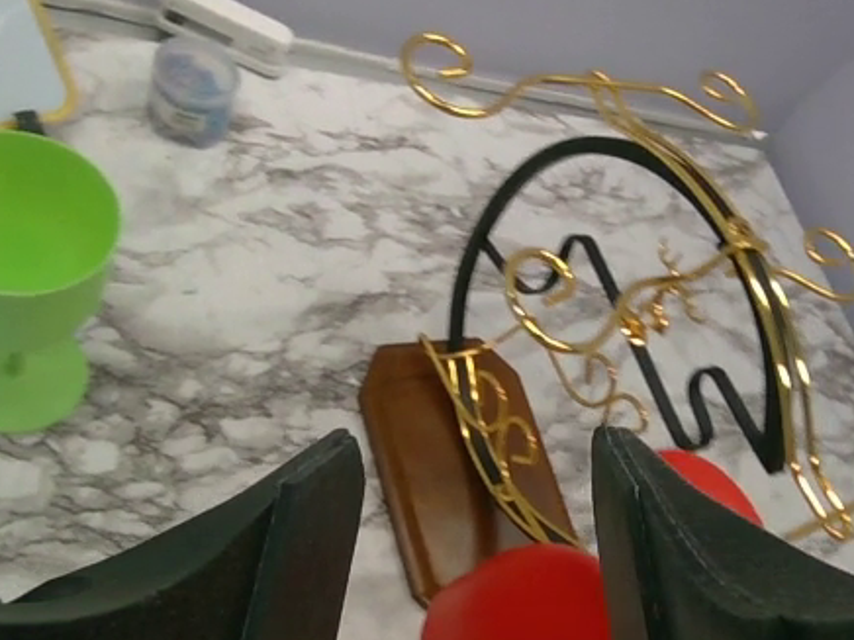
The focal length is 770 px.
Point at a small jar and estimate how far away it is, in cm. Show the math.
Position in the image: (194, 87)
Opposite edges: (182, 141), (202, 40)
Size in the image = √((202 - 182)² + (141 - 40)²) = 103 px
Physical size ≈ 7.5 cm
Depth = focal length × physical size / size in the image = 770 × 7.5 / 103 = 56.1 cm
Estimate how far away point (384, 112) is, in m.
0.698
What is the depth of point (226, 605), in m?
0.077
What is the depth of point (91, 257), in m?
0.366
